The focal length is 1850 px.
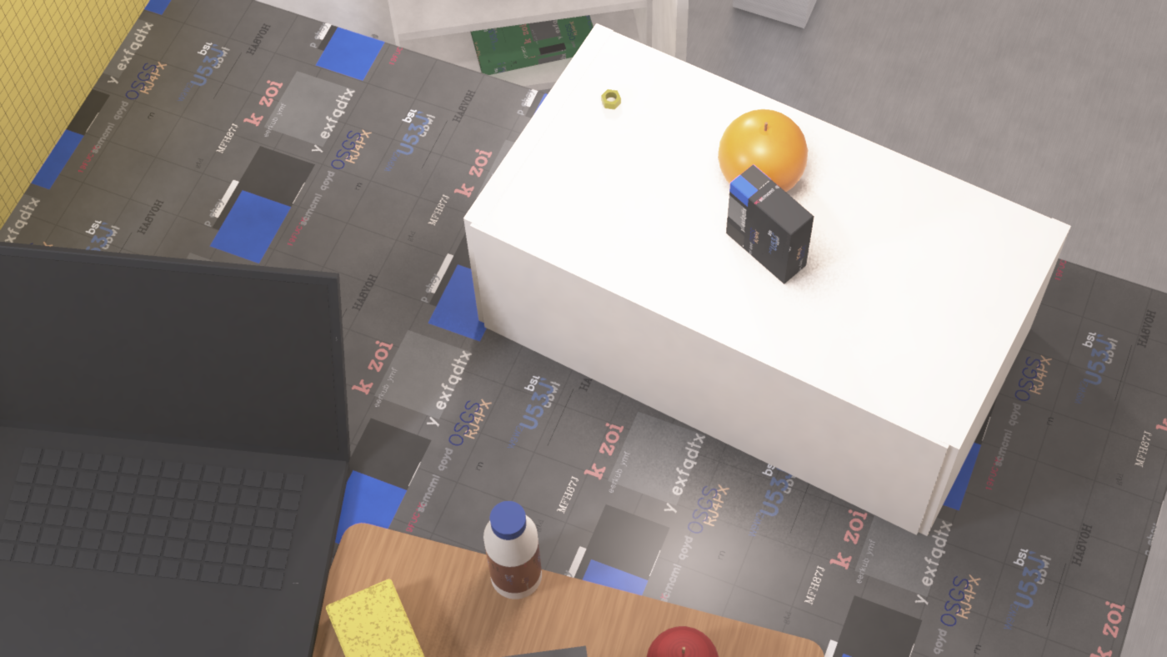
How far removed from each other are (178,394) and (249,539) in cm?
14.5

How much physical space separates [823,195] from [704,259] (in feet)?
0.406

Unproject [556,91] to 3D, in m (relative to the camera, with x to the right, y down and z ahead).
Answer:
(-0.025, -0.216, 1.683)

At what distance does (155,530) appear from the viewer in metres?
1.666

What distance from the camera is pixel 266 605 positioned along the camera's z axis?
1.631 meters

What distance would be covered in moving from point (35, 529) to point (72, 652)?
0.125 m

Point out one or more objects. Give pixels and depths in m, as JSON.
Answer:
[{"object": "laptop", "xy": [167, 454], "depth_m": 1.704}, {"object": "bottle", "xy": [513, 551], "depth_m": 1.554}]

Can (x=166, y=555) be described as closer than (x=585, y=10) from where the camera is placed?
Yes

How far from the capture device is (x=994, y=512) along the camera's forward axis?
1.674 metres

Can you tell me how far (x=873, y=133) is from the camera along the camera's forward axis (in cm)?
291.6

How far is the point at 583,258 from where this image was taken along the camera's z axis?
1598mm

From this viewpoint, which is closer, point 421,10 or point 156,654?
point 156,654

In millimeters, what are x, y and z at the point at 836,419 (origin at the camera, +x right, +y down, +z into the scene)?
(214, 77, 1563)

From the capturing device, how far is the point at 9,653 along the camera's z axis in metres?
1.615

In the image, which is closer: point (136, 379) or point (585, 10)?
point (136, 379)

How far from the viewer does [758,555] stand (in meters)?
1.659

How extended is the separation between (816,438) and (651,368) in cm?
16.3

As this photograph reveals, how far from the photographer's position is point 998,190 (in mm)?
2860
